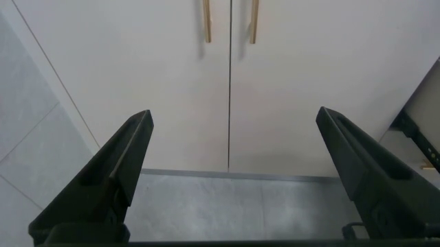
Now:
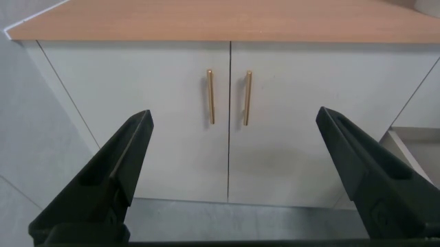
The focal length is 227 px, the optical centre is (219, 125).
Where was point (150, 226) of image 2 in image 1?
[136, 202]
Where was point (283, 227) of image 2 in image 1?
[294, 203]
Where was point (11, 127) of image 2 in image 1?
out of view
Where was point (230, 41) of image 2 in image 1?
out of view
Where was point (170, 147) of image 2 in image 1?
[155, 88]
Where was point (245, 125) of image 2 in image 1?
[252, 43]
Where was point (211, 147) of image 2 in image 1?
[207, 87]
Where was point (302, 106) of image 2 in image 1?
[328, 15]
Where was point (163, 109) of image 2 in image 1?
[144, 23]
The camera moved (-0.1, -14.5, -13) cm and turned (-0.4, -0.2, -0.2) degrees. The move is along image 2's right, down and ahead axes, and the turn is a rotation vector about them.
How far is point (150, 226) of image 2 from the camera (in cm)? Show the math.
In image 1: (136, 202)
Lens distortion: small
Without the rotation = (136, 202) rotated by (0.4, 0.2, 0.2) degrees = (137, 200)
Parallax in y = 200 − 226 = -26 px
Pixels from centre = 200 − 125 = 75 px
Depth = (focal length × move down − pixels from centre × move ahead) ÷ parallax = (227 × (-14.5) − 75 × (-13)) ÷ (-26) = (-3291.5 − (-975)) ÷ (-26) = -2316.5 ÷ (-26) = 89.1 cm
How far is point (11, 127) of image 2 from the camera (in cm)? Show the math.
In image 1: out of view, so can't triangulate
Depth ≈ 42.4 cm
